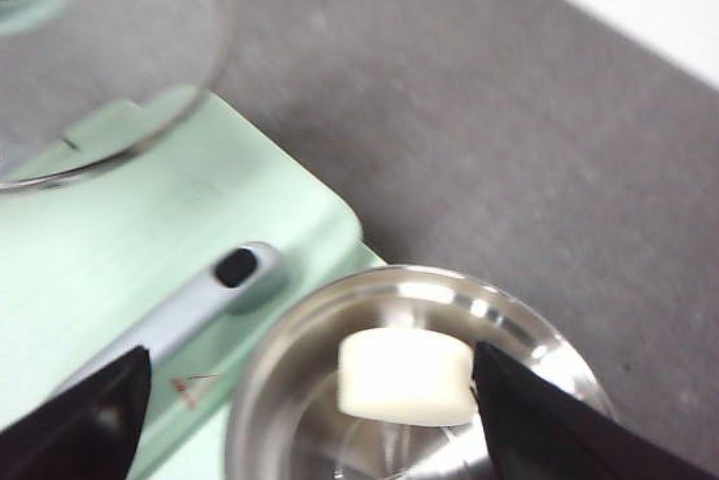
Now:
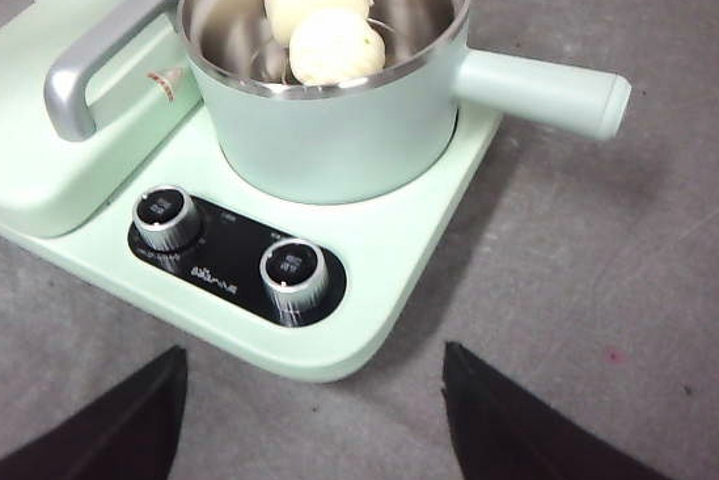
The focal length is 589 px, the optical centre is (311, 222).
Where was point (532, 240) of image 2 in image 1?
out of view
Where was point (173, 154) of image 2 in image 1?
[173, 477]
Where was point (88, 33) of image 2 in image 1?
[104, 358]
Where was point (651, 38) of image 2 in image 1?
out of view
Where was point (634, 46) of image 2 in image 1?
out of view
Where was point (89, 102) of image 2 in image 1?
hidden
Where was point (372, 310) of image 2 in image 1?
out of view
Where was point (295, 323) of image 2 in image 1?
out of view
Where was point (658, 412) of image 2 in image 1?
out of view
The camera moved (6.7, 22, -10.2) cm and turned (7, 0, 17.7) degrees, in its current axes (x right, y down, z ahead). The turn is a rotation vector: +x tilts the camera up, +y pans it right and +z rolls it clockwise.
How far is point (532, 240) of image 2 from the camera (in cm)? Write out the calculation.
Match in image 1: out of view, so can't triangulate
Estimated depth ≈ 37.0 cm
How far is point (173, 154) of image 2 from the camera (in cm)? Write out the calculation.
Match in image 1: (173, 477)
Lens distortion: small
Corrected for the turn = (173, 477) rotated by (-7, 0, -17.7) degrees = (265, 600)
Shift in y = 600 − 154 = 446 px
Pixels from centre = 600 − 222 = 378 px
Depth = (focal length × move down − pixels from centre × move ahead) / shift = (589 × 22 − 378 × (-10.2)) / 446 = (12958 − (-3855.6)) / 446 = 16813.6 / 446 = 37.7 cm
